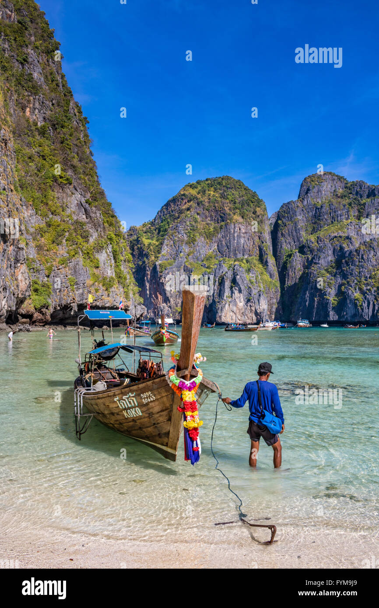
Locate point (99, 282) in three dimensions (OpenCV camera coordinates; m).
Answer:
(-14.26, -3.42, 56.69)

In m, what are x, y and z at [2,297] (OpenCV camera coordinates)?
(-17.85, -0.65, 34.28)

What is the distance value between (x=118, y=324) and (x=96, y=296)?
2031 centimetres

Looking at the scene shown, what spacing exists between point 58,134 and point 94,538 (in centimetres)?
6759

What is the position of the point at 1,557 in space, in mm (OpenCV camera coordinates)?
(-1998, 2707, 3828)

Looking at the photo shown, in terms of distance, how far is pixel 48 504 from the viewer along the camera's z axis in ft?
17.0

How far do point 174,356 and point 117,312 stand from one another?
6091 millimetres

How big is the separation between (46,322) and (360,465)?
53.4 meters

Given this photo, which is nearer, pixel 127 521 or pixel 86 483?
pixel 127 521

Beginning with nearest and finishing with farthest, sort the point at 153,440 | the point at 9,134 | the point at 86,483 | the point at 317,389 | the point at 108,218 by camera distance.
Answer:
the point at 86,483
the point at 153,440
the point at 317,389
the point at 9,134
the point at 108,218

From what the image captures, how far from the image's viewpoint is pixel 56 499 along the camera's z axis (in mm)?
5309

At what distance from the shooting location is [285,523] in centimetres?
468

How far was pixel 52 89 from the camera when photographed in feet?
208

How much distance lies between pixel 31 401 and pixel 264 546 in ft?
30.7

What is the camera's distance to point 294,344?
40094 mm

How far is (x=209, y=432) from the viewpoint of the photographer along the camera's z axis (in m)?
8.84

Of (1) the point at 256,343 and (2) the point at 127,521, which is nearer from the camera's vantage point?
(2) the point at 127,521

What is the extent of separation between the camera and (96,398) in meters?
7.78

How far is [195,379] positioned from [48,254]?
5051cm

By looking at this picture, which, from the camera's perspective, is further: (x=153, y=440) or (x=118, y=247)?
(x=118, y=247)

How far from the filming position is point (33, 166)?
52.6 m

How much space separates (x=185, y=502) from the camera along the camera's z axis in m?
5.27

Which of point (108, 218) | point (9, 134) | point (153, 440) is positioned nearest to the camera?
point (153, 440)
